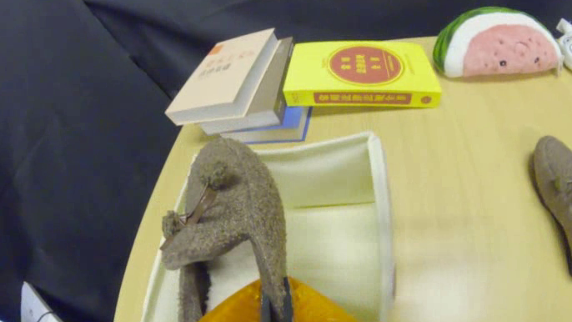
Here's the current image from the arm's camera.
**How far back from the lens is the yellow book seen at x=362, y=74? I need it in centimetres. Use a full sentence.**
The image puts the yellow book seen at x=362, y=74 at a depth of 42.0 cm.

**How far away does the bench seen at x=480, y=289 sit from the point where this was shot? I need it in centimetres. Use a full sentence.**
From where the picture was taken, the bench seen at x=480, y=289 is about 20.6 cm away.

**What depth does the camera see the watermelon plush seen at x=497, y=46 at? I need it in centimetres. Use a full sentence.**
From where the picture was taken, the watermelon plush seen at x=497, y=46 is about 32.0 cm away.

